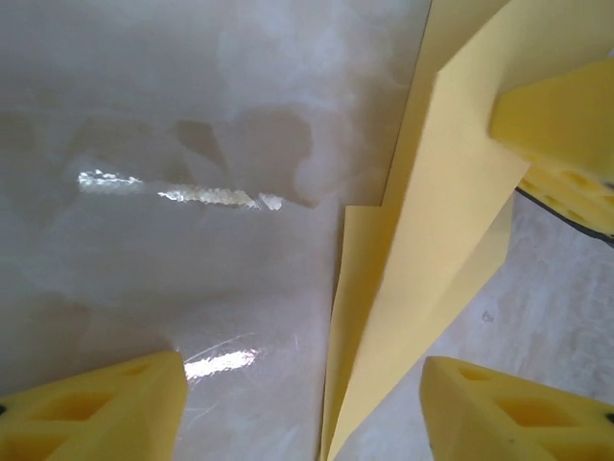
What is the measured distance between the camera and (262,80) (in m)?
0.096

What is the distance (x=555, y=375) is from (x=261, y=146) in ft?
1.029

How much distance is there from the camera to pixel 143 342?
0.088m

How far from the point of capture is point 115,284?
0.270 ft

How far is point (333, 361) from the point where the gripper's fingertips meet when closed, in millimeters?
39

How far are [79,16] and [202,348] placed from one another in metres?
0.078

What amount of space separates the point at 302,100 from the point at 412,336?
0.326 ft

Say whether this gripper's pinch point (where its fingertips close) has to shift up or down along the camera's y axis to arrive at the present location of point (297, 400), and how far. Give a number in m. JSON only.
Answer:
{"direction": "down", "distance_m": 0.020}

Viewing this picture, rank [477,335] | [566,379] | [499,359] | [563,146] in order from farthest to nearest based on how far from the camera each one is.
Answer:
[566,379]
[499,359]
[477,335]
[563,146]

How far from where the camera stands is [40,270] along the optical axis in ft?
0.240

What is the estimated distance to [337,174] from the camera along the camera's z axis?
4.61 inches

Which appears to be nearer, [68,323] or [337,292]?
[68,323]

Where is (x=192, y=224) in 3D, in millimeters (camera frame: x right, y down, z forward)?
(-26, -2, 91)

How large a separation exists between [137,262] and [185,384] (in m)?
0.034

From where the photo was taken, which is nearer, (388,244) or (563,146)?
(563,146)

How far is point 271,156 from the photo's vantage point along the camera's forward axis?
0.101 meters

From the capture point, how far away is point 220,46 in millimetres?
88

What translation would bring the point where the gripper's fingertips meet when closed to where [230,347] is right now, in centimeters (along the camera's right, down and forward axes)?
(-2.0, -0.3, 1.0)

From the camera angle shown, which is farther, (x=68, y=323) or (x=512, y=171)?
(x=512, y=171)

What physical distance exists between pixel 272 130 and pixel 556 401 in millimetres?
85

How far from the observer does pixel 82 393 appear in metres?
0.070

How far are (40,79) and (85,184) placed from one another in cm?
2.0

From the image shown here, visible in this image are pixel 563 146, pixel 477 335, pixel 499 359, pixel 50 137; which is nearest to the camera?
pixel 50 137

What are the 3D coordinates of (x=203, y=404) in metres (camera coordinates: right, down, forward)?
(-0.026, 0.046, 0.101)

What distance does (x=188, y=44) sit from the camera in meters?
0.083

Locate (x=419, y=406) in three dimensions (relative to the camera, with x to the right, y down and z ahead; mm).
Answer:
(54, 79, 171)

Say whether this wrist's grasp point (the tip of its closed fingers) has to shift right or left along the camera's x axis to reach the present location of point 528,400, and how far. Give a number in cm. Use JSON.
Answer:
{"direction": "right", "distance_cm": 4.2}
